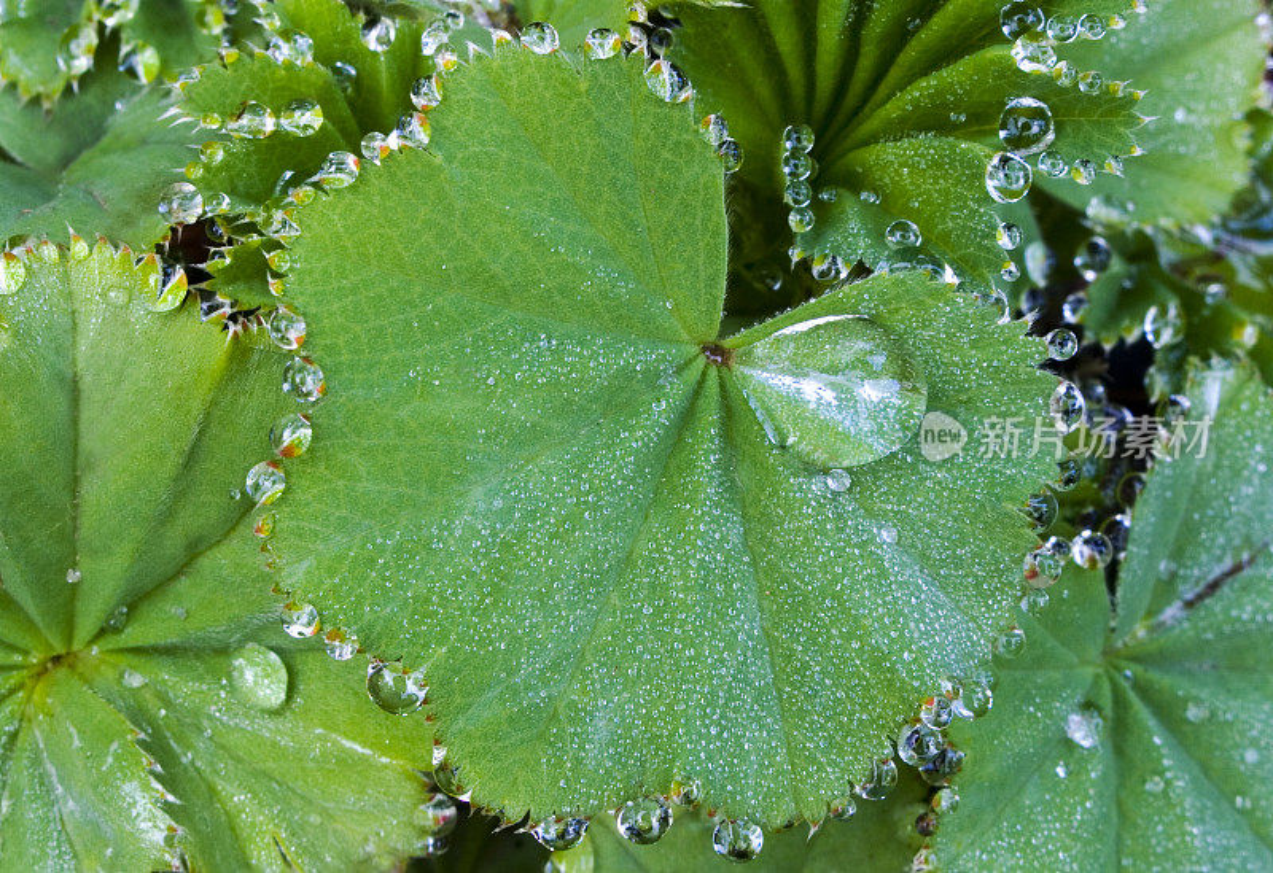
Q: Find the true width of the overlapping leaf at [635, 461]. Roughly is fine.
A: About 49 millimetres
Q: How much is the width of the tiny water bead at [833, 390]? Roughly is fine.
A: About 10 millimetres
